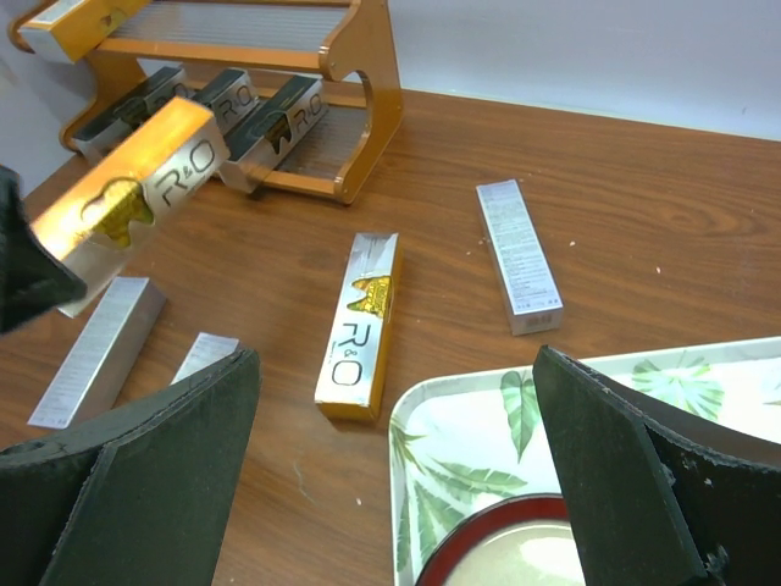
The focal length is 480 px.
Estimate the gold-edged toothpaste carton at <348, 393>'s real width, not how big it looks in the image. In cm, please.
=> 5.2 cm
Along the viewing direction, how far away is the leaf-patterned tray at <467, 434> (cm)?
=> 39.8 cm
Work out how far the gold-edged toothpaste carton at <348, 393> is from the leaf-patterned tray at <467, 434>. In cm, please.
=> 10.5 cm
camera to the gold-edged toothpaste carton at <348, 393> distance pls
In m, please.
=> 0.396 m
